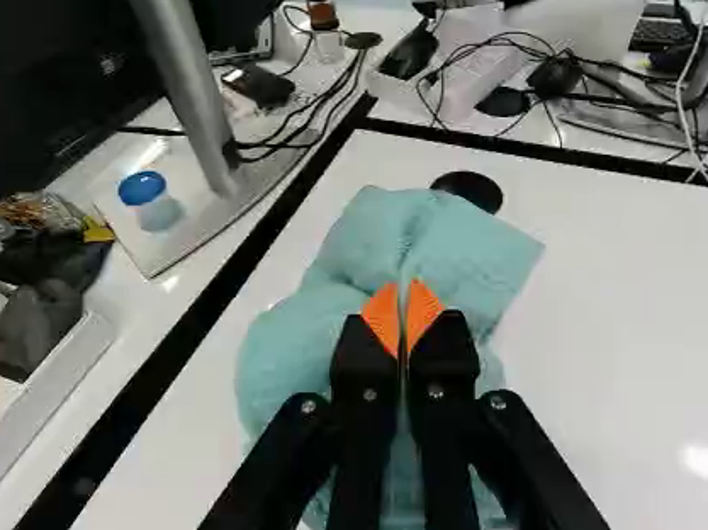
- farther one between the surface at (691, 226) and the green towel located at (410, 243): The surface at (691, 226).
- farther one between the surface at (148, 11) and the surface at (116, 354): The surface at (116, 354).
- farther one between the surface at (38, 376) and the surface at (359, 157): The surface at (359, 157).
- farther one between the surface at (22, 337) and the surface at (214, 483): The surface at (22, 337).
- dist the green towel located at (410, 243) to the surface at (359, 157): 347mm.
- the surface at (22, 337) → the surface at (214, 483) length: 241mm.
